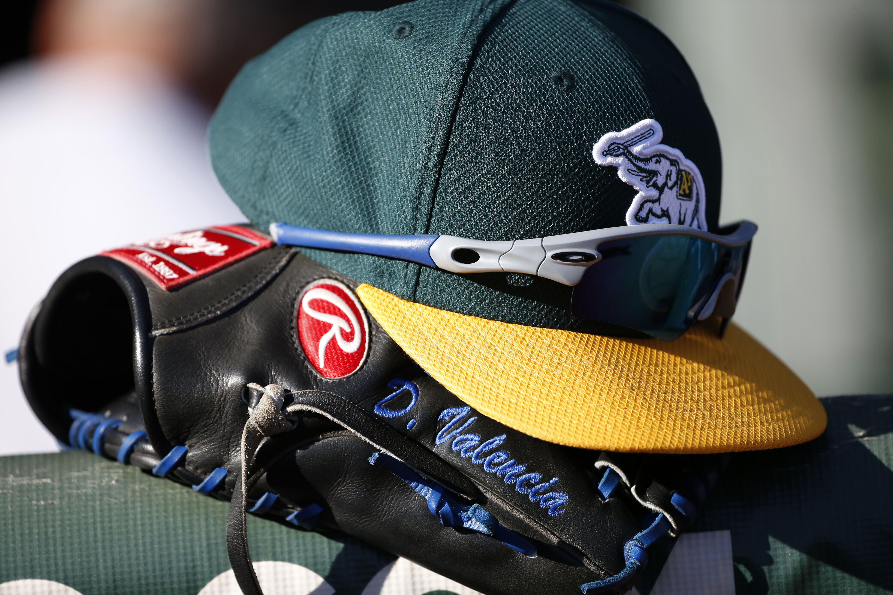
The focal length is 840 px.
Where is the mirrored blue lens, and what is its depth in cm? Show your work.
Position in the image: (655, 283)
Endpoints: (571, 302), (742, 261)
Apparent size = √((742 - 571)² + (302 - 261)²) = 176 px
Physical size ≈ 5.6 cm
Depth = focal length · physical size / apparent size = 840 · 5.6 / 176 = 26.7 cm
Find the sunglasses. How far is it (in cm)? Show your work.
Position in the image: (588, 264)
Endpoints: (270, 232), (741, 282)
Apparent size = √((741 - 270)² + (282 - 232)²) = 474 px
Physical size ≈ 14.9 cm
Depth = focal length · physical size / apparent size = 840 · 14.9 / 474 = 26.4 cm
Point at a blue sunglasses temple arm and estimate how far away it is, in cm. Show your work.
Position in the image: (357, 243)
Endpoints: (270, 232), (429, 250)
Apparent size = √((429 - 270)² + (250 - 232)²) = 160 px
Physical size ≈ 5.0 cm
Depth = focal length · physical size / apparent size = 840 · 5.0 / 160 = 26.2 cm
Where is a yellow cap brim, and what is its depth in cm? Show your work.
Position in the image: (610, 381)
Endpoints: (370, 313), (824, 420)
Apparent size = √((824 - 370)² + (420 - 313)²) = 466 px
Physical size ≈ 14.5 cm
Depth = focal length · physical size / apparent size = 840 · 14.5 / 466 = 26.1 cm
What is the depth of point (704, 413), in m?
0.261
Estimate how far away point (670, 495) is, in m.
0.266
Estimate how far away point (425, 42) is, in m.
0.275
